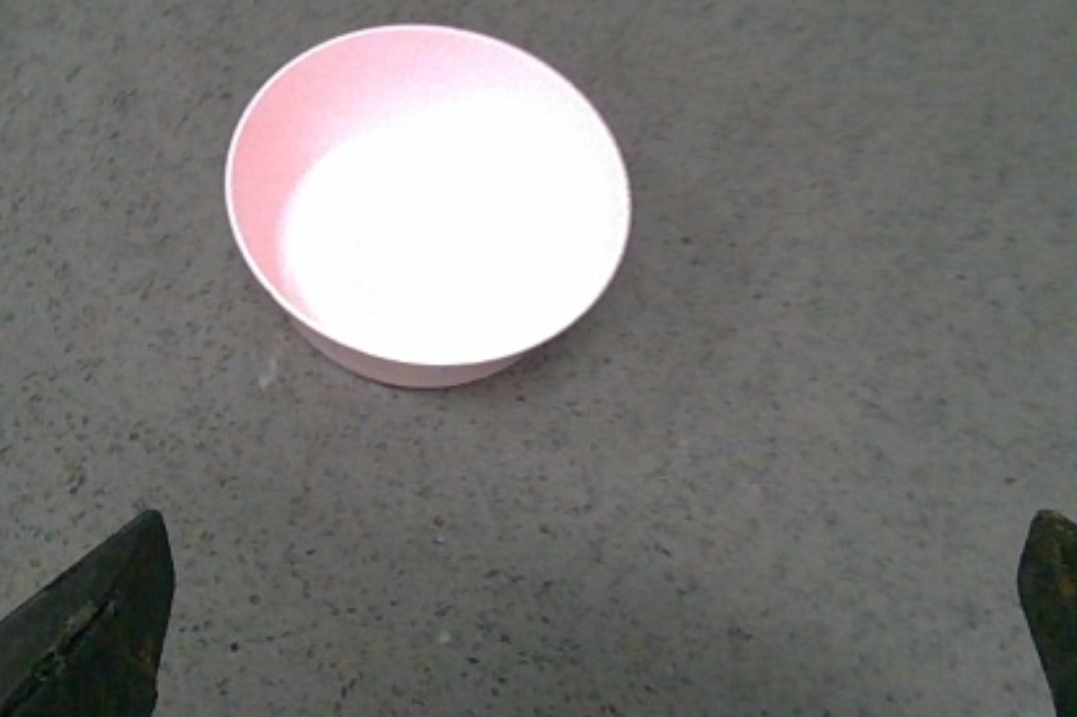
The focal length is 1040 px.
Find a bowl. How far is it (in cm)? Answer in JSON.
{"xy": [431, 190], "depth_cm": 36.3}
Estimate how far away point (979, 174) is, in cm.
40.7
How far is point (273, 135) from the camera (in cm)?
32.3
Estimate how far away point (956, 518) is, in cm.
33.5
